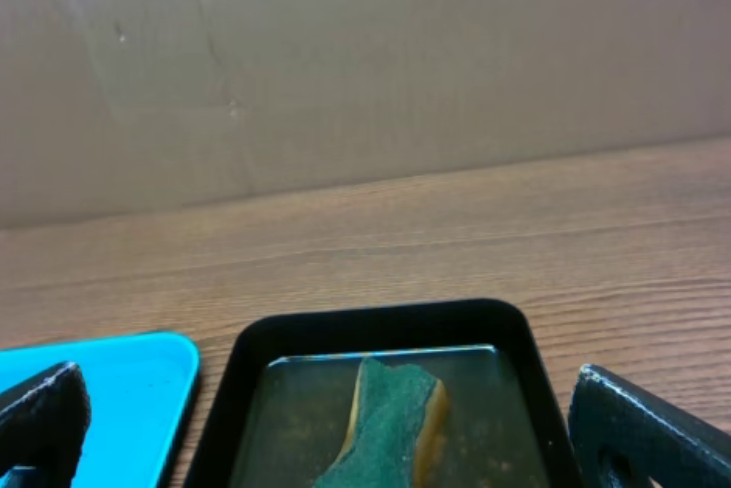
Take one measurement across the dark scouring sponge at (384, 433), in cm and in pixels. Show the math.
Actual size ≈ 4.9 cm
Opposite edges: (349, 420), (433, 452)
Apparent size = √((433 − 349)² + (452 − 420)²) = 90 px
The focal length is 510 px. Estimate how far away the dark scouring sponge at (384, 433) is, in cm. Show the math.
Distance = focal length × actual size / apparent size = 510 × 4.9 / 90 = 27.8 cm
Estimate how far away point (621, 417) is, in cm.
7.9
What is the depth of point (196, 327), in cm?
42.9
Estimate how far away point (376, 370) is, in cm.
30.3
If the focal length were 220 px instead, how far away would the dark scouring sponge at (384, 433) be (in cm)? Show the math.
Distance = focal length × actual size / apparent size = 220 × 4.9 / 90 = 12.0 cm
